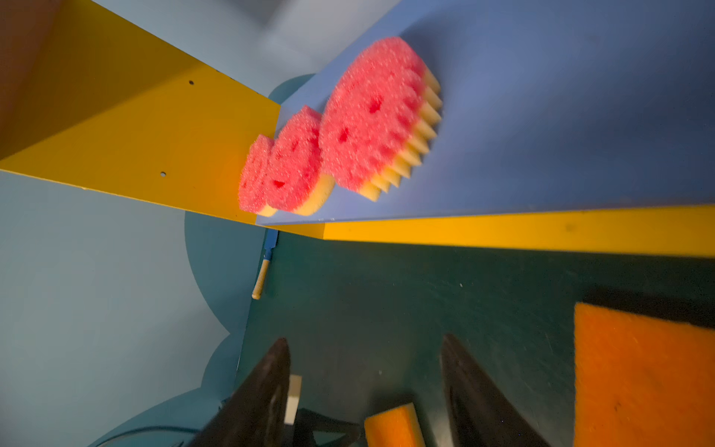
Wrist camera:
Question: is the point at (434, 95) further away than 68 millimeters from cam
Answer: yes

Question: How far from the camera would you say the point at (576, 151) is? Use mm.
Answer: 114 millimeters

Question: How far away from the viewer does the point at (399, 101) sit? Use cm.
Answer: 15.7 centimeters

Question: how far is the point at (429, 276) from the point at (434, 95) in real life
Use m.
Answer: 0.211 meters

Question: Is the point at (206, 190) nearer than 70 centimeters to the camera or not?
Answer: yes

